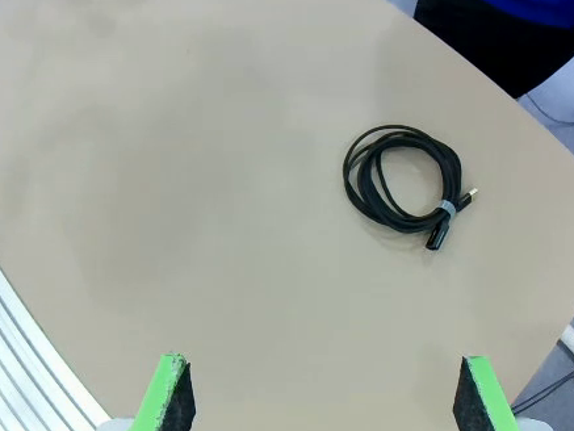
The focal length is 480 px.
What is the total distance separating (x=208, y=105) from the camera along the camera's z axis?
549 mm

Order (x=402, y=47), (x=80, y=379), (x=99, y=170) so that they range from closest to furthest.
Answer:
(x=80, y=379)
(x=99, y=170)
(x=402, y=47)

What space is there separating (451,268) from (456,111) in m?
0.20

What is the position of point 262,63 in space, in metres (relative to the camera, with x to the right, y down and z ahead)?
(-0.032, -0.188, 0.570)

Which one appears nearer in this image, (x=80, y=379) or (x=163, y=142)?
(x=80, y=379)

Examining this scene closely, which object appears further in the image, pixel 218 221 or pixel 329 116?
pixel 329 116

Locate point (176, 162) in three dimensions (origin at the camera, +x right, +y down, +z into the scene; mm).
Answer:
(-124, -60, 524)

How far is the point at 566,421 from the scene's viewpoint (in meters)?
1.20

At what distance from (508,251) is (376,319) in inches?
6.81

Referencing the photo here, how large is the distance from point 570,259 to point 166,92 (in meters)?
0.52

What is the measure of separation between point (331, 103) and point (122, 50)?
0.28m

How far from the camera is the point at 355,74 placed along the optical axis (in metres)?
0.57

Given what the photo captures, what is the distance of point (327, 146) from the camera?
1.742ft

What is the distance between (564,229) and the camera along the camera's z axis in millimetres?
500

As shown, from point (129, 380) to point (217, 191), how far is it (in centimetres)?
22.0

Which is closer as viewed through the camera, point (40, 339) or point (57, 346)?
point (57, 346)

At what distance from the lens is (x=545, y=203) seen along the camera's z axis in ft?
1.68

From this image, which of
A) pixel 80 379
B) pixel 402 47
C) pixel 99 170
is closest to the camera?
pixel 80 379

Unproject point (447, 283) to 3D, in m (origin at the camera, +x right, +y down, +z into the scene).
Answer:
(0.169, 0.070, 0.479)

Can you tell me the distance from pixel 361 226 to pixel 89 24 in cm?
46.9

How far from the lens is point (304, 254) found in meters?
0.49

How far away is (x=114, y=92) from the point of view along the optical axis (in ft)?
1.83

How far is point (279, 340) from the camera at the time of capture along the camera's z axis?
46.0 centimetres
